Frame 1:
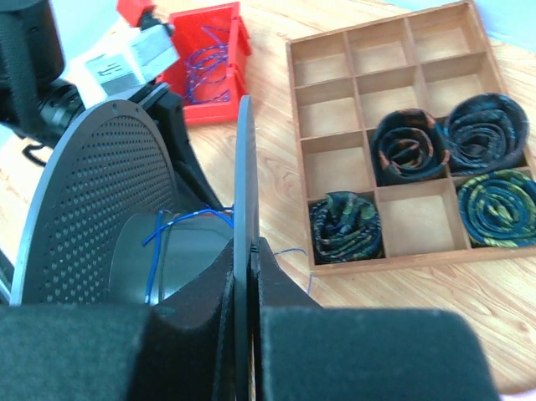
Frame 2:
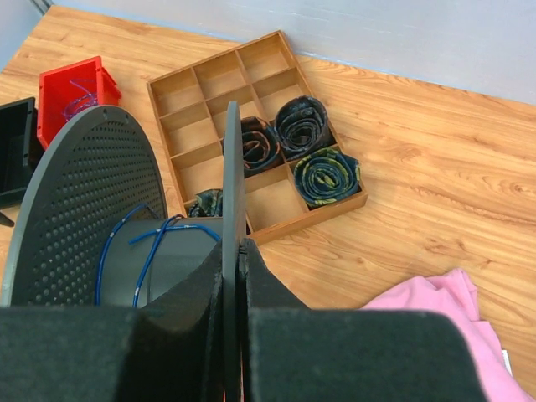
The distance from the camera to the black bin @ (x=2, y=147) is 66cm.
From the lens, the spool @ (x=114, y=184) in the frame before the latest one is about 16cm away.
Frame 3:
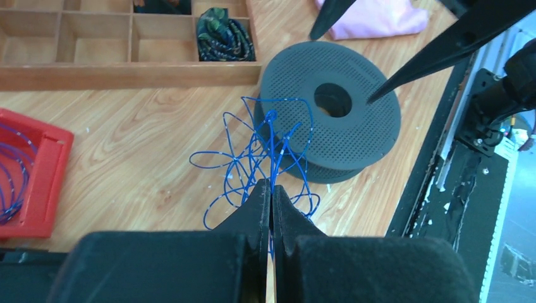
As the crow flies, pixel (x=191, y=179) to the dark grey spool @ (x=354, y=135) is 22cm.
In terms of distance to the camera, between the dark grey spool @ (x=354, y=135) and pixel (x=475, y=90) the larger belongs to pixel (x=475, y=90).
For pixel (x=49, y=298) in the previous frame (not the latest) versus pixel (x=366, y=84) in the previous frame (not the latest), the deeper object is pixel (x=366, y=84) in the previous frame (not the latest).
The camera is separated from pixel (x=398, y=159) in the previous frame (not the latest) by 58cm.
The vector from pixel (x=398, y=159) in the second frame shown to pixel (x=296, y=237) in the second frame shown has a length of 20cm.
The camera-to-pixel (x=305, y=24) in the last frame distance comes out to 50cm.
